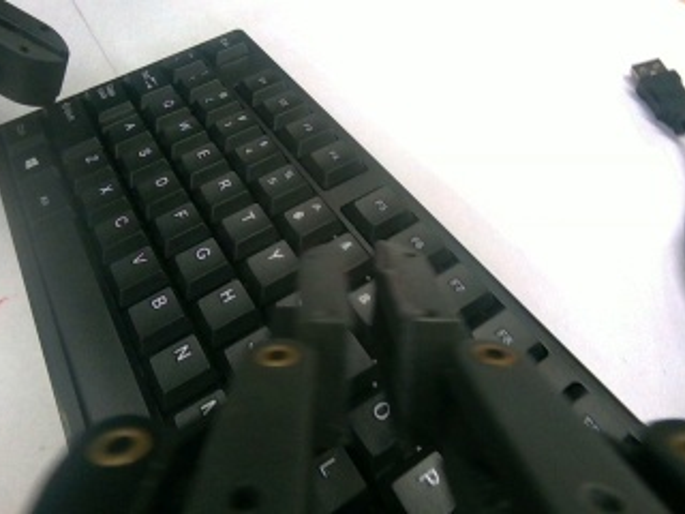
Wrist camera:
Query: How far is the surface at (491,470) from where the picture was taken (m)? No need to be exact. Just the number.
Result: 0.06
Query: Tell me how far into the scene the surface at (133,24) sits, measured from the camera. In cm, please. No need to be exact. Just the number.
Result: 26
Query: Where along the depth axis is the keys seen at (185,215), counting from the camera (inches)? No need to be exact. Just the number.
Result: 6
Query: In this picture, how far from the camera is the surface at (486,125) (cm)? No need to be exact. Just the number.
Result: 21
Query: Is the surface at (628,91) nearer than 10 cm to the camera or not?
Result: no
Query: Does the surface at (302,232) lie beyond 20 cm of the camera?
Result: no
